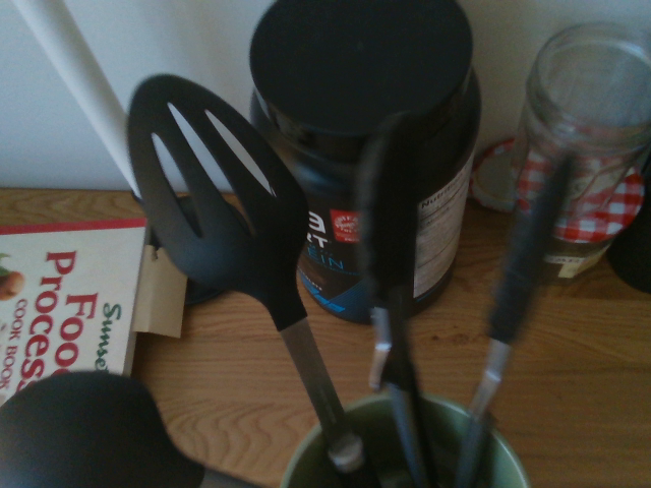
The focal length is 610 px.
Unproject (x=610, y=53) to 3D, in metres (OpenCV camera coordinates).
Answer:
(0.173, -0.113, 0.381)

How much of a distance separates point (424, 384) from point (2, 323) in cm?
32.7

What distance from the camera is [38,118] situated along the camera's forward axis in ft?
1.63

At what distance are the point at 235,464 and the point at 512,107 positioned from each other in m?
0.33

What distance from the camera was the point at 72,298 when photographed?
48.9 cm

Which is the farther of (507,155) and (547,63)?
(507,155)

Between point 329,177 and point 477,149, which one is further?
point 477,149

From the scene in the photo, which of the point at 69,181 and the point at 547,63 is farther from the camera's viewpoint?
the point at 69,181

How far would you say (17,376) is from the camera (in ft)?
1.52

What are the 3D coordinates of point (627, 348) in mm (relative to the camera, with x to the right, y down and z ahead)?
(211, 78, 439)

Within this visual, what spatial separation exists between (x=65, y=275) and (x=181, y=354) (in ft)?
0.38

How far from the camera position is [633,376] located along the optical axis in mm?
429

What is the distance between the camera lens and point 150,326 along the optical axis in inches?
18.68

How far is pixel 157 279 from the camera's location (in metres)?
0.49

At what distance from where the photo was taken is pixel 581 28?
0.38m

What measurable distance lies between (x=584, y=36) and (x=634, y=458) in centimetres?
27.2

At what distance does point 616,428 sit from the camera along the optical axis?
0.41 meters

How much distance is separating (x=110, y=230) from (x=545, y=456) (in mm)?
371

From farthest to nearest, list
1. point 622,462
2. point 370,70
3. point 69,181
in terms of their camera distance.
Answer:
point 69,181
point 622,462
point 370,70

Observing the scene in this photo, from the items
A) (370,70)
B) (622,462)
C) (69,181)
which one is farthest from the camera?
(69,181)

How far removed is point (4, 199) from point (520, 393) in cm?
47.4

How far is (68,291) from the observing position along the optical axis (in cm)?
49.2

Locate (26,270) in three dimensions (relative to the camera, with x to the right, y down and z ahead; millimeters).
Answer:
(-242, 27, 503)
